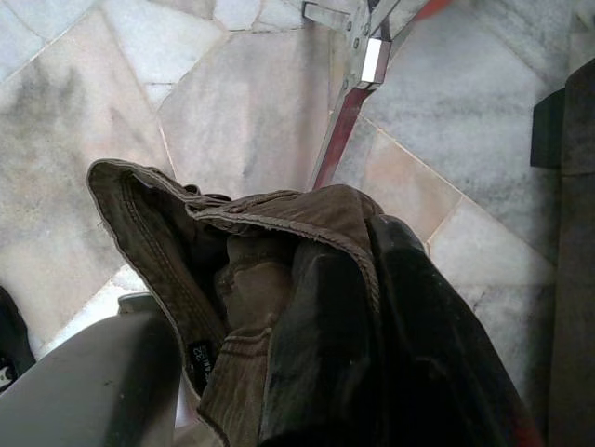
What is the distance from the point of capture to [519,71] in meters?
0.703

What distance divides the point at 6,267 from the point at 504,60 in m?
0.922

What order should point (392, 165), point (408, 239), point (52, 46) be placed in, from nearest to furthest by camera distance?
point (408, 239) < point (52, 46) < point (392, 165)

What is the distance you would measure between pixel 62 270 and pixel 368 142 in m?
0.553

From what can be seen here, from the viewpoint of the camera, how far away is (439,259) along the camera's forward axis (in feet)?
2.380

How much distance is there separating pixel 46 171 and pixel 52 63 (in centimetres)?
16.3

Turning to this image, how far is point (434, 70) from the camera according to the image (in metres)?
0.709

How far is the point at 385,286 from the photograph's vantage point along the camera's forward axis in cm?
6.4

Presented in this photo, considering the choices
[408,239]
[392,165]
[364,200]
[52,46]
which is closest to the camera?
[408,239]

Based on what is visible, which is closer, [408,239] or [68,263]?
[408,239]

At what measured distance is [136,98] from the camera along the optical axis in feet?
1.917

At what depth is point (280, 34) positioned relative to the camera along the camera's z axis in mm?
622

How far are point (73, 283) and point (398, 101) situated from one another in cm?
63.7

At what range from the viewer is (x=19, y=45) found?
1.821 feet

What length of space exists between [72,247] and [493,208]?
29.20 inches

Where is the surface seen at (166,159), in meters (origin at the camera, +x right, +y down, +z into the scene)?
(-0.209, -0.095, 0.598)

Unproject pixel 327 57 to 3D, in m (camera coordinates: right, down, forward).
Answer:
(0.052, -0.279, 0.644)

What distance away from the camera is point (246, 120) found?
0.619 m

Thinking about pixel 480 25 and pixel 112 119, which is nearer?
pixel 112 119

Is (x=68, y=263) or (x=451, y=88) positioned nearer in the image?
(x=68, y=263)

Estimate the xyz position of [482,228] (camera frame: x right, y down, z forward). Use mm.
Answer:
(354, 18, 713)

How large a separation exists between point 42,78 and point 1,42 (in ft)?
0.226

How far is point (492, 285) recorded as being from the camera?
0.712m
